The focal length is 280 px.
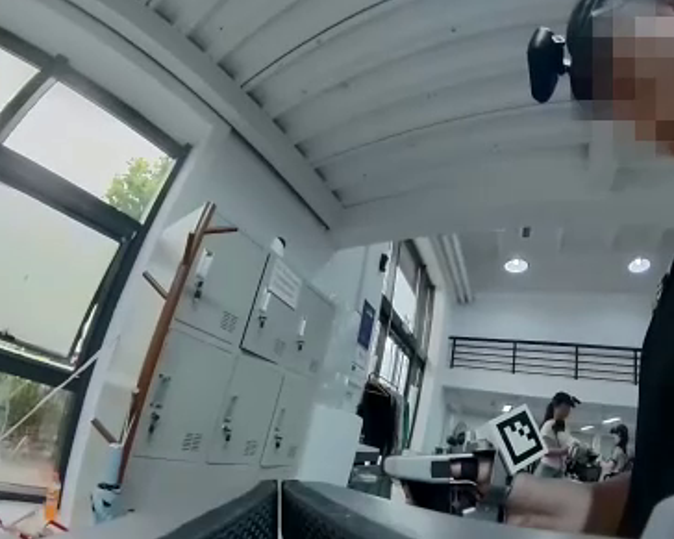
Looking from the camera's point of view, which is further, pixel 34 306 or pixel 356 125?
pixel 356 125

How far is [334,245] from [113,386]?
215.7 centimetres

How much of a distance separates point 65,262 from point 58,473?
112.3cm

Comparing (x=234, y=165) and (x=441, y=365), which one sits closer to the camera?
(x=234, y=165)

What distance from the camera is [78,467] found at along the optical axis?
25.96 inches

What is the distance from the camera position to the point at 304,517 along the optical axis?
0.221 feet

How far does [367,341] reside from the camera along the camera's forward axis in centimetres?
309.4

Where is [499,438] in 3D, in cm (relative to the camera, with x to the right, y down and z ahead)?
(19.9, 18.1, 27.4)

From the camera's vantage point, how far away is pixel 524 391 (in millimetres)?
5279

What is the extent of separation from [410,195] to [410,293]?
3.52 metres

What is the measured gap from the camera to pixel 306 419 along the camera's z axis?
131.1 cm

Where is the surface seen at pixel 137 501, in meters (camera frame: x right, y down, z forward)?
(-0.618, 0.710, 0.533)

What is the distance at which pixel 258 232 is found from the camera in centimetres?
186.5

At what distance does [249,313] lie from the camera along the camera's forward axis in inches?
42.50

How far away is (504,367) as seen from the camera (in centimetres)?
573.3

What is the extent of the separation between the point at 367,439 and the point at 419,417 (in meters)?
3.09

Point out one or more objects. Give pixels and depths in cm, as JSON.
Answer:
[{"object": "coat stand", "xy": [162, 332], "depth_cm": 60.1}, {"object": "umbrella", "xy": [106, 501], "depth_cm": 32.3}]
